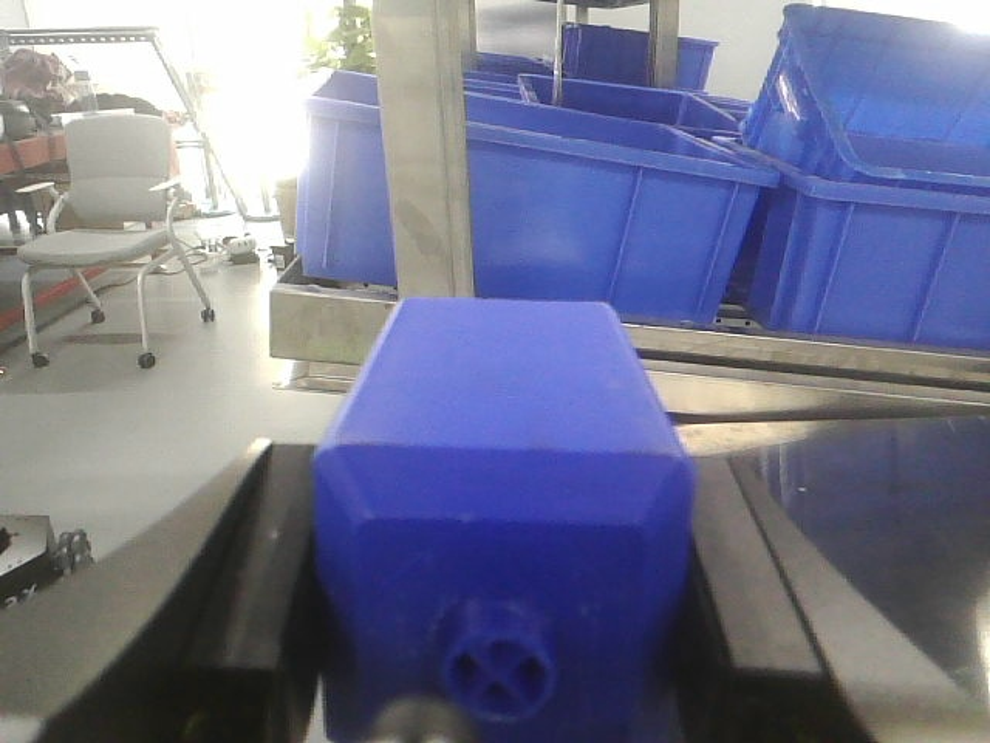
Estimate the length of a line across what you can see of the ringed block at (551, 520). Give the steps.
Real size ≈ 4.1 cm
Edge pixels: (316, 520), (690, 520)
Size in the image = 690 − 316 = 374 px
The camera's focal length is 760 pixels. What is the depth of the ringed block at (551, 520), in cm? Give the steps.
Distance from the camera = focal length × real size ÷ size in the image = 760 × 4.1 ÷ 374 = 8.3 cm
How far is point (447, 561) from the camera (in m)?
0.079
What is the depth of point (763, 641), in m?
0.073
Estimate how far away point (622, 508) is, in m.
0.077
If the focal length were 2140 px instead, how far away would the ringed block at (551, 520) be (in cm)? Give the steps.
Distance from the camera = focal length × real size ÷ size in the image = 2140 × 4.1 ÷ 374 = 23.5 cm
